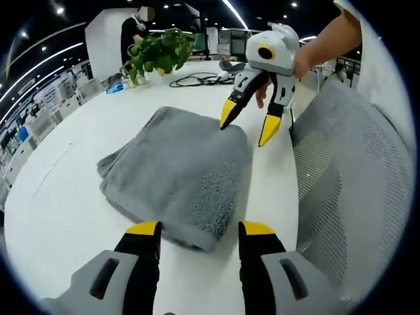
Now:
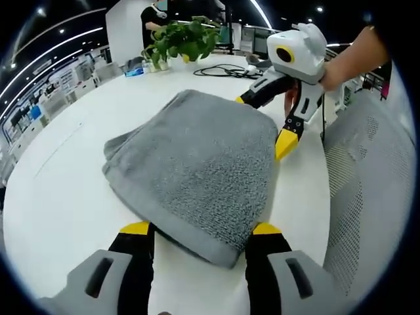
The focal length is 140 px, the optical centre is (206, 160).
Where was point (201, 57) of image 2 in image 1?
[176, 68]
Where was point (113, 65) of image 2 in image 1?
[94, 81]
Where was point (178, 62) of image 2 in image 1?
[154, 75]
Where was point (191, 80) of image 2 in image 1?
[168, 92]
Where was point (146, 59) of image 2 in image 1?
[124, 75]
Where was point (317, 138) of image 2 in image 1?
[285, 134]
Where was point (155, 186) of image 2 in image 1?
[139, 194]
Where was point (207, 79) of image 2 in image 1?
[182, 90]
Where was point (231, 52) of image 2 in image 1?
[207, 58]
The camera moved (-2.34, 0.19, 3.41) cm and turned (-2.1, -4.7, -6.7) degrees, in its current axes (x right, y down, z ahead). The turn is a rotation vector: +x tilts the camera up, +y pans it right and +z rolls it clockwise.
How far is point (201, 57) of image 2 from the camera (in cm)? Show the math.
In image 1: (176, 68)
Lens distortion: too large to triangulate
Depth by eye ≈ 57.3 cm
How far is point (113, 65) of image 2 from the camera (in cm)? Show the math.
In image 1: (94, 81)
Lens distortion: too large to triangulate
Depth by eye ≈ 171.4 cm
